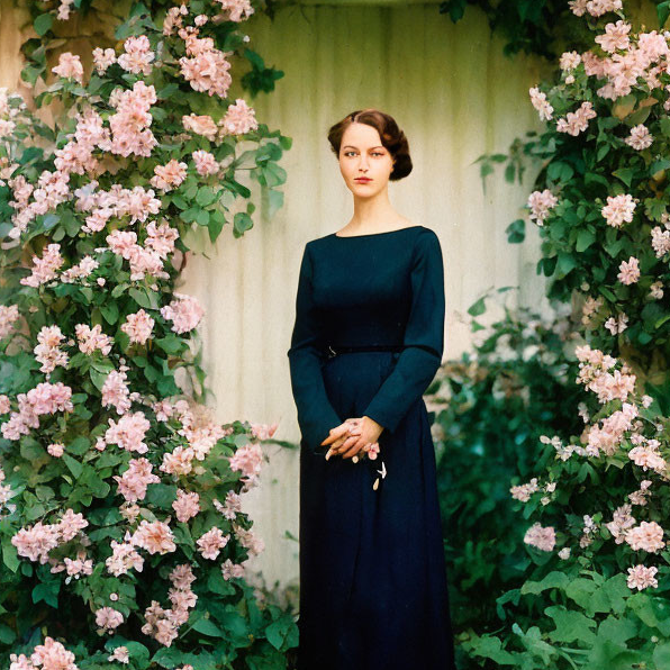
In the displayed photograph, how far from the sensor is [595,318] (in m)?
3.26

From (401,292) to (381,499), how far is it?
25.7 inches

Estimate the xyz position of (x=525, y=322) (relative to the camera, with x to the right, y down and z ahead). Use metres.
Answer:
(0.71, -0.05, 3.38)

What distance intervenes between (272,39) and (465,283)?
3.88 ft

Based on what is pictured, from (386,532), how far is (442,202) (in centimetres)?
127

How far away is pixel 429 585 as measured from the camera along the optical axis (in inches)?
112

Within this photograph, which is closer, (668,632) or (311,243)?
(668,632)

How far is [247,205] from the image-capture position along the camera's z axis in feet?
11.4

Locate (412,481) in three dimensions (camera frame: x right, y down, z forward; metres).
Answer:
(0.24, 0.46, 2.86)

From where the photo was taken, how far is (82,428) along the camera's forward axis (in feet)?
10.6

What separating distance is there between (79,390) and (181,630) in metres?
0.91

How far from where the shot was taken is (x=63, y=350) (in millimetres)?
3235

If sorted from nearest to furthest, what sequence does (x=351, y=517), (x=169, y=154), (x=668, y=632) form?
1. (x=668, y=632)
2. (x=351, y=517)
3. (x=169, y=154)

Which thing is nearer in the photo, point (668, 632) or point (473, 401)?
point (668, 632)

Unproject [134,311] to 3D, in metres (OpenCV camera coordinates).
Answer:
(-0.71, -0.08, 3.26)

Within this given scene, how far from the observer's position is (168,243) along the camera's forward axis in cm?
326

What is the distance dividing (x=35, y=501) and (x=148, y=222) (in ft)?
3.42

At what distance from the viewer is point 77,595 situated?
3264mm

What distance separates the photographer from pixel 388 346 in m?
2.92

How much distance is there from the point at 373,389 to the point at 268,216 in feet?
3.13

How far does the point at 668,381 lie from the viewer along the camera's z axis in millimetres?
3185

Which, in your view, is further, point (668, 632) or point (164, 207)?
point (164, 207)

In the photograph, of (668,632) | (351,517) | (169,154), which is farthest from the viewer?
(169,154)
